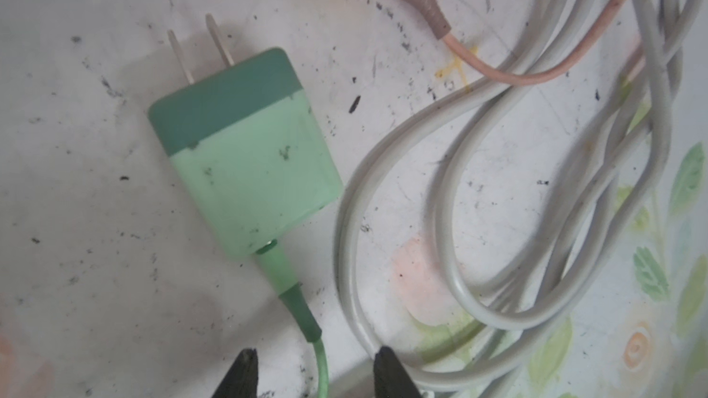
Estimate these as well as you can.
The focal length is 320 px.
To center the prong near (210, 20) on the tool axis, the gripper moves 4 cm to the left and 9 cm up.
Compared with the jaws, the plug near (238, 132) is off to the left.
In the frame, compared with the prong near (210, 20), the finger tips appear lower.
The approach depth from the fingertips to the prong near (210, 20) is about 6 cm.
